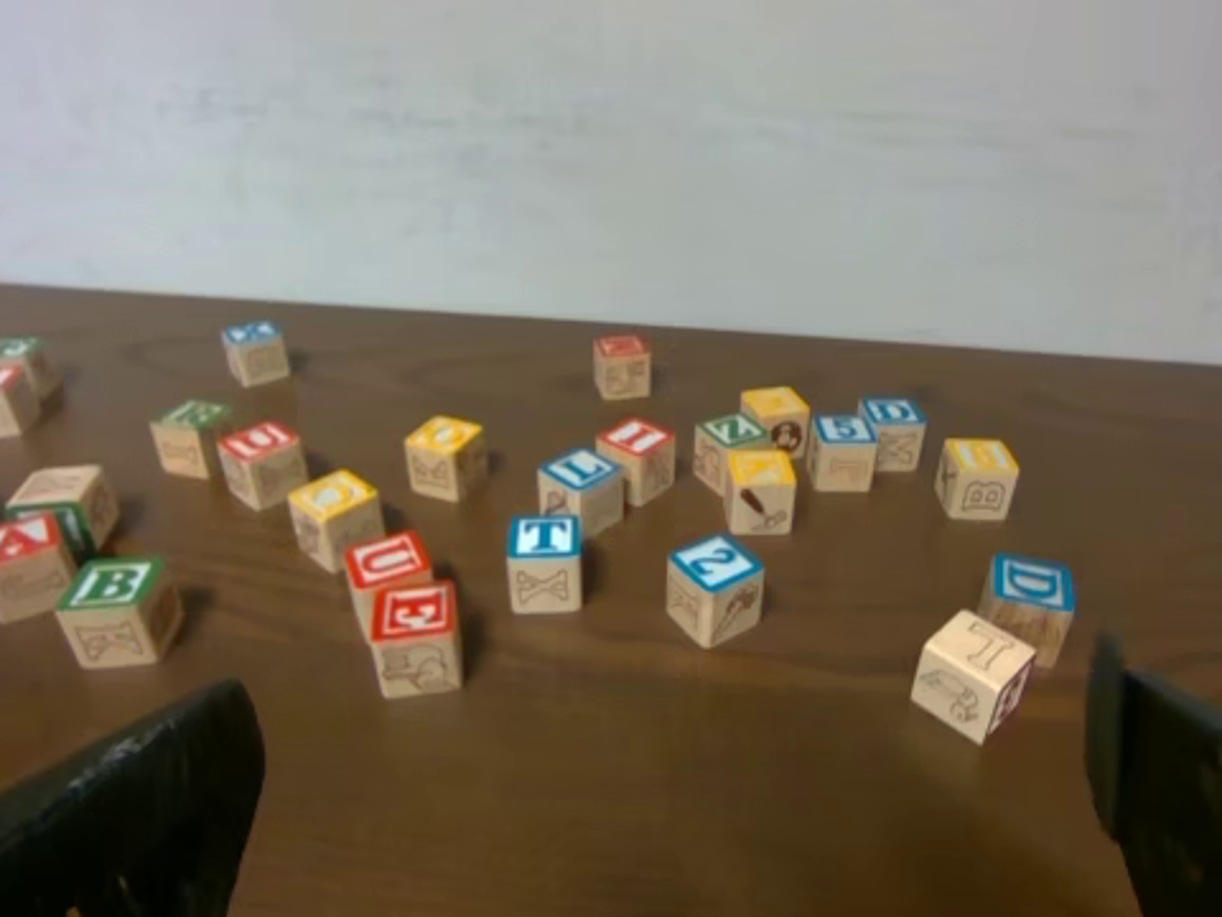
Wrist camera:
Judging by the image, how wide do you think the block seen at (976, 658) is? Give it in m. -> 0.040 metres.
Work out how far the green-bordered cube seen at (123, 602) is from the red-faced cube seen at (637, 444). Give it in m. -> 0.227 metres.
Compare the depth of the red-faced cube seen at (637, 444) and the green-bordered cube seen at (123, 602). Which is farther? -> The red-faced cube.
